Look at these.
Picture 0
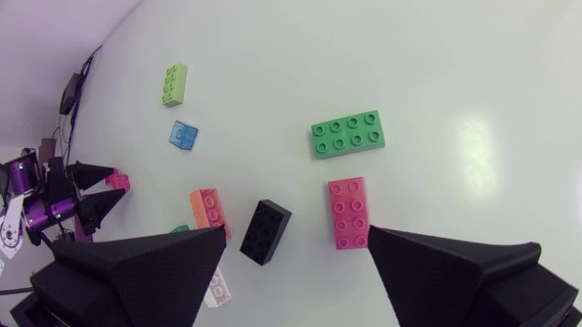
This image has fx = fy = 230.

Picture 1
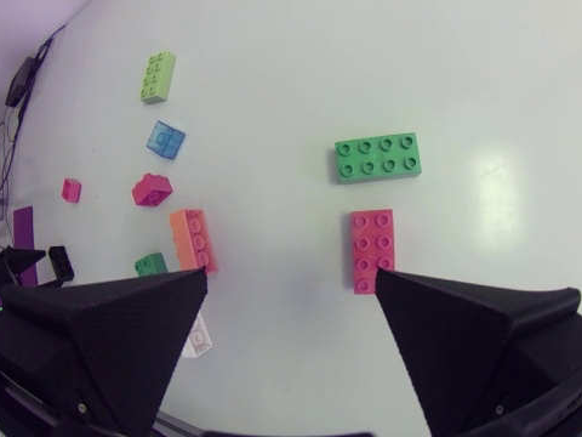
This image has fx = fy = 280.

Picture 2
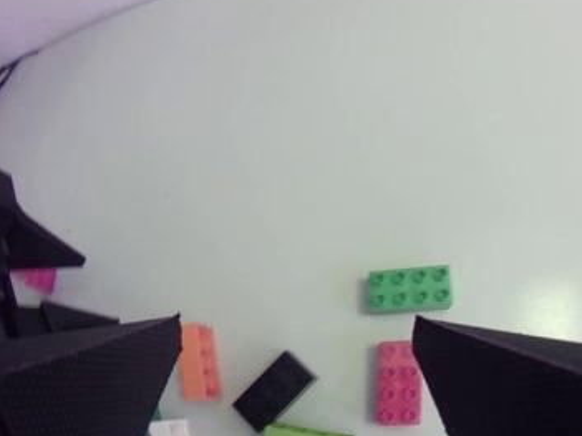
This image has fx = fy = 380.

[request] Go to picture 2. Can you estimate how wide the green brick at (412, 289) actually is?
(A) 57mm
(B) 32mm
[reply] (B) 32mm
